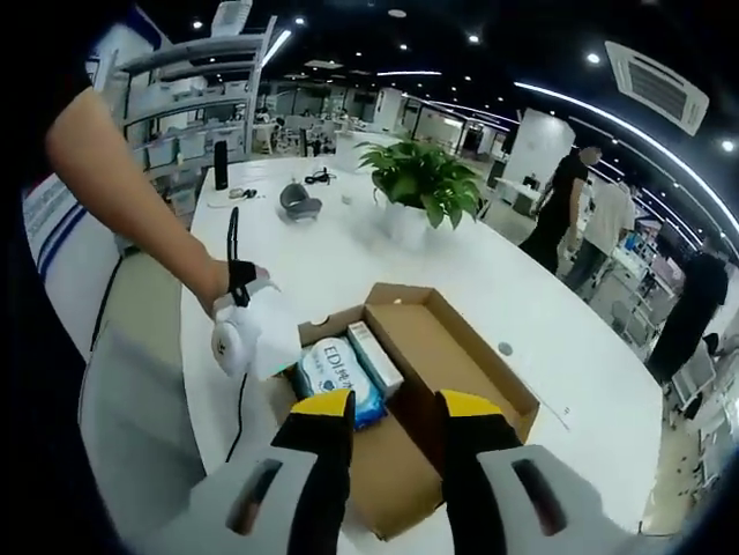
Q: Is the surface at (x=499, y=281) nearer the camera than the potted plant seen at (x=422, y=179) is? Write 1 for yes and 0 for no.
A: 0
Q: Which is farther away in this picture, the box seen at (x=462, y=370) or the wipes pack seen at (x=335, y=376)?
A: the box
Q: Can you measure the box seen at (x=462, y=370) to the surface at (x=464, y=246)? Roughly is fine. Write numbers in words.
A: fifty-seven centimetres
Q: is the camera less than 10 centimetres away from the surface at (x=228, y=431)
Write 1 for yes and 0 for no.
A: 0
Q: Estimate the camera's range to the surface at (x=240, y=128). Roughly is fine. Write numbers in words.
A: one hundred fifty-five centimetres
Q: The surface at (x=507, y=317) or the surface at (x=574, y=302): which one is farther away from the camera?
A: the surface at (x=574, y=302)
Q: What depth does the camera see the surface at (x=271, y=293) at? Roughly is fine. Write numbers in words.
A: twenty centimetres
